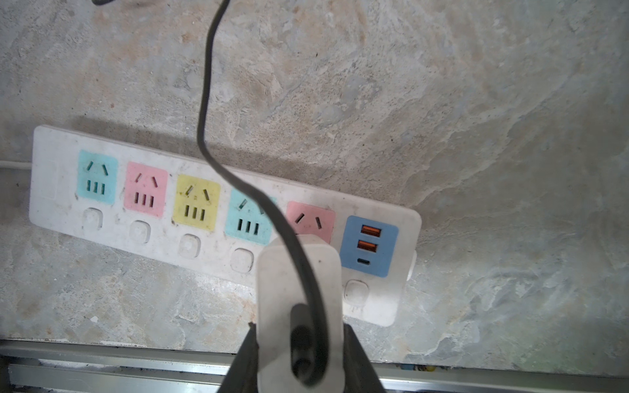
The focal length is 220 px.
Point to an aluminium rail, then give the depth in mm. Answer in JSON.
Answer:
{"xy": [102, 357], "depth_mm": 221}

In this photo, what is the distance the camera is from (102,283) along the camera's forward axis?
0.708ft

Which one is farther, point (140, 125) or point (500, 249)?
point (140, 125)

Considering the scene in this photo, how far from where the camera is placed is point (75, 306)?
0.223 meters

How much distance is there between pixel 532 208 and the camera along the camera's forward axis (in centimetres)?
16.1

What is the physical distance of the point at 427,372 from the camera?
0.182m

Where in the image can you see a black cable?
[204,102]

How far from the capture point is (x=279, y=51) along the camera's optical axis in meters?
0.175

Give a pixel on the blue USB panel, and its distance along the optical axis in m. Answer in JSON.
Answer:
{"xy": [369, 245], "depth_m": 0.150}

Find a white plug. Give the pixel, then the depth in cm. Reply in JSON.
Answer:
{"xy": [278, 288], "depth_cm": 8.4}

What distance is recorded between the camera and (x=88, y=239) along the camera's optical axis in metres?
0.177

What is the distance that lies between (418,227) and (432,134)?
0.071m

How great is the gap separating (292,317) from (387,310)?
0.318 feet

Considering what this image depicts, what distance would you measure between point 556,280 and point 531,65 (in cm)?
14.5

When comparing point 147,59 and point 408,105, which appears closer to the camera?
point 408,105

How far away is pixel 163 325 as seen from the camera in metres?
0.211

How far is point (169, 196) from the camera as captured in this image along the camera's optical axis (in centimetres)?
16.4

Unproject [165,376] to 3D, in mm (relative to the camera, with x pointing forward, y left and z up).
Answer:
(215, 133, -149)

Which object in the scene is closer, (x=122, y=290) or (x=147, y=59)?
(x=147, y=59)

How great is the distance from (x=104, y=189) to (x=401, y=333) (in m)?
0.260

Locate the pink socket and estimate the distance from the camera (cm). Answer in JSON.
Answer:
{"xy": [311, 218], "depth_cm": 15.3}

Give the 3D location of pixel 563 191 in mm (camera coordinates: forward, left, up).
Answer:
(158, -186, 14)
